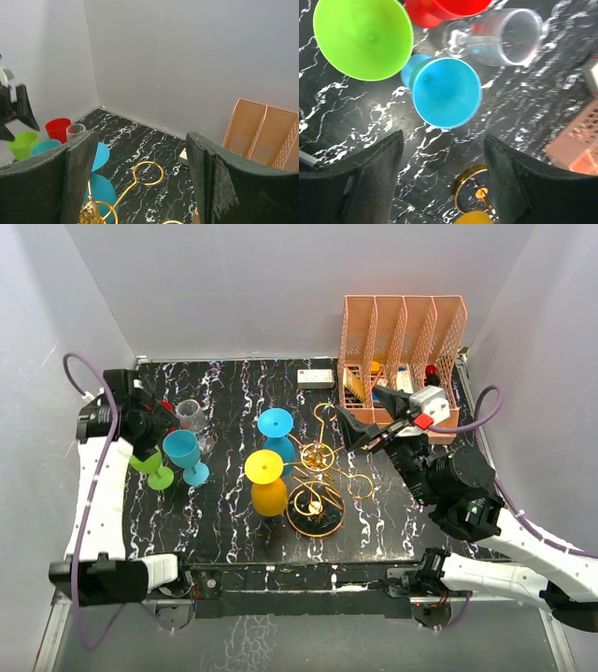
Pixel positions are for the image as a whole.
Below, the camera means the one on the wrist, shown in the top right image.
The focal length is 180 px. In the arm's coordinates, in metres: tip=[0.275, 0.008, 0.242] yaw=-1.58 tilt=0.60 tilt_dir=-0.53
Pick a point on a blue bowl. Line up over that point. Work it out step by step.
Blue bowl: pixel (445, 91)
Going straight down, the gripper lands at: (420, 103)
Gap right in the image ≈ 0.046 m
Gap up in the image ≈ 0.003 m
Image right, in the arm's axes = (cos(yaw), sin(yaw)) = (cos(-1.58), sin(-1.58)) = (-0.009, -1.000)
Image up, in the arm's axes = (-sin(yaw), cos(yaw)) = (1.000, -0.009)
Move = gap right · image right + gap up · image up = 0.046 · (-0.009, -1.000) + 0.003 · (1.000, -0.009) = (0.003, -0.046) m
Goal = tip + move = (0.275, 0.008) + (0.003, -0.046) = (0.278, -0.038) m
Length of the move = √(0.003² + (-0.046)²) = 0.046 m
Lined up before the move (within 0.02 m)? 0.046 ≥ 0.02, so no
